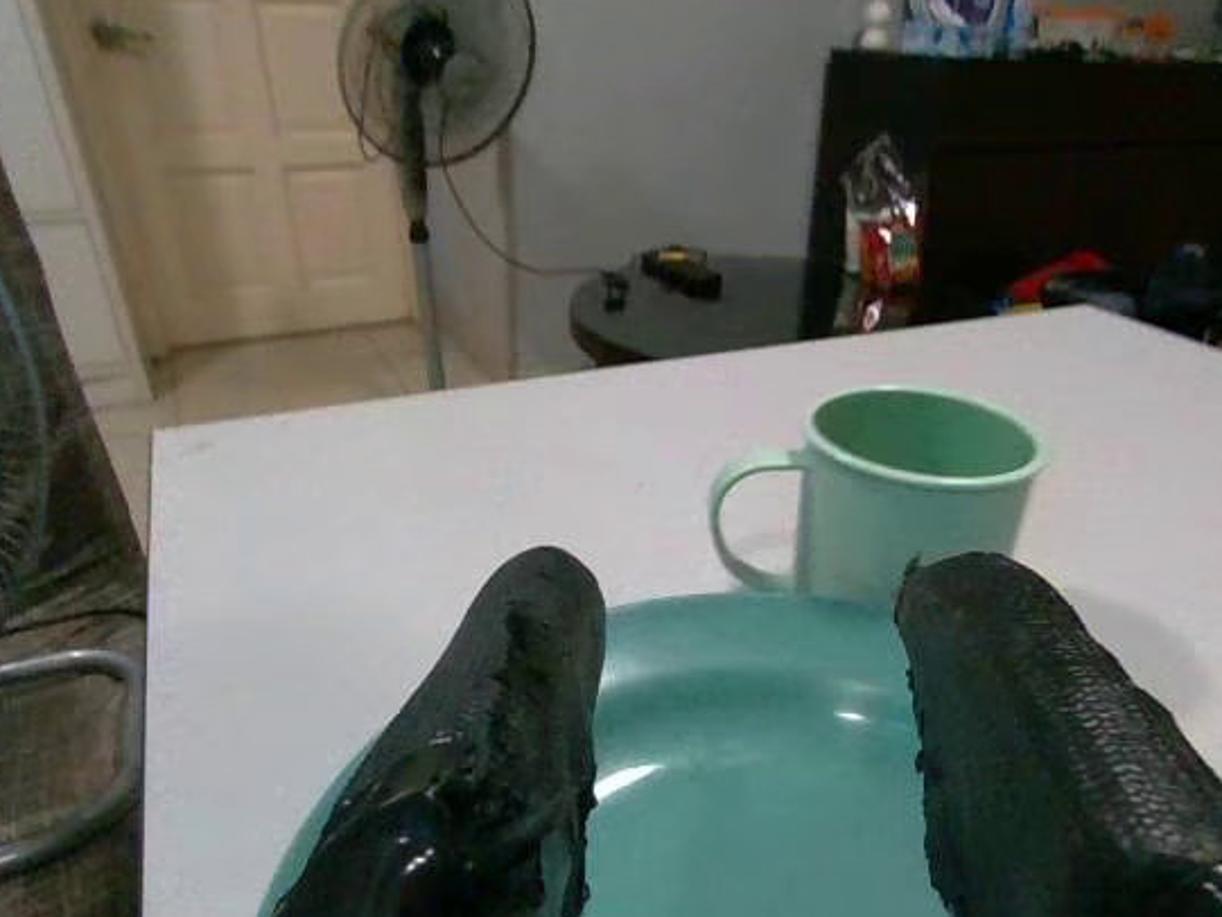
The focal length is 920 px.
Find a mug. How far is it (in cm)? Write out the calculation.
Position in the image: (902, 486)
Endpoints: (722, 474), (1022, 511)
Apparent size = sqrt((1022 - 722)**2 + (511 - 474)**2) = 302 px
Actual size ~ 10.0 cm
Distance from the camera = focal length * actual size / apparent size = 920 * 10.0 / 302 = 30.5 cm
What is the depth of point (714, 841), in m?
0.25
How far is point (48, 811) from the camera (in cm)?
60.2
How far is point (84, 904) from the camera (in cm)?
55.9
